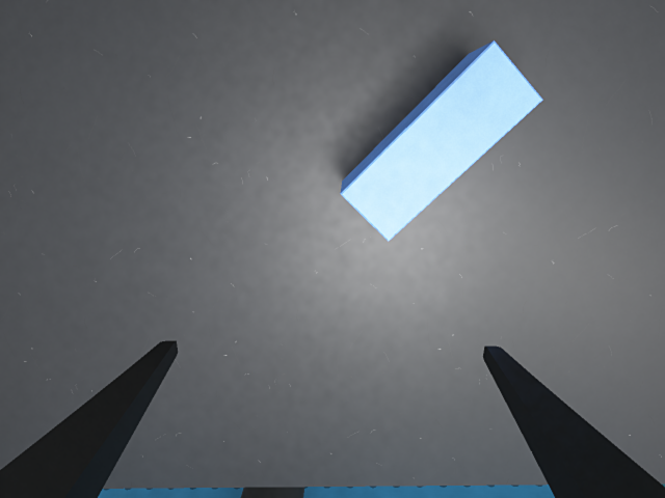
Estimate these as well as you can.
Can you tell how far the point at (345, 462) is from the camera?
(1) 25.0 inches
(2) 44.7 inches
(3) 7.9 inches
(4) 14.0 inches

4

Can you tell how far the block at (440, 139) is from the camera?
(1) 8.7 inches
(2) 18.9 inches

1

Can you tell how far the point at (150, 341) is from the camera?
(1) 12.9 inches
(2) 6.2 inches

1

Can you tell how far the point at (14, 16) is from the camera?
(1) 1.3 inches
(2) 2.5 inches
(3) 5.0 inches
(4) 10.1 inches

4

